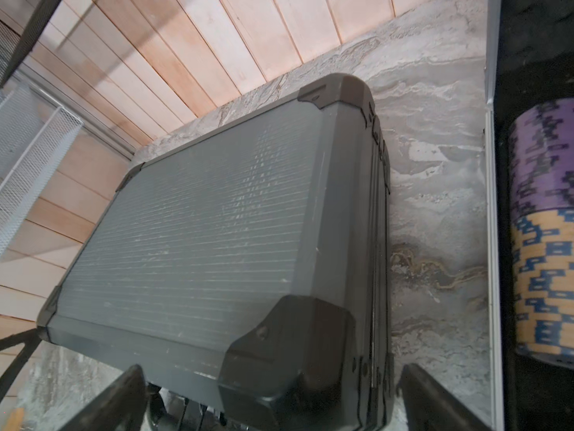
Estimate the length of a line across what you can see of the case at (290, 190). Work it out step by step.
Real size ≈ 21.2 cm
Edge pixels: (198, 404), (341, 73)
Size in pixels = √((341 − 198)² + (404 − 73)²) = 361 px
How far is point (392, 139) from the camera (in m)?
0.264
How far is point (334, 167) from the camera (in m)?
0.150
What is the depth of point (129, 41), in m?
0.484
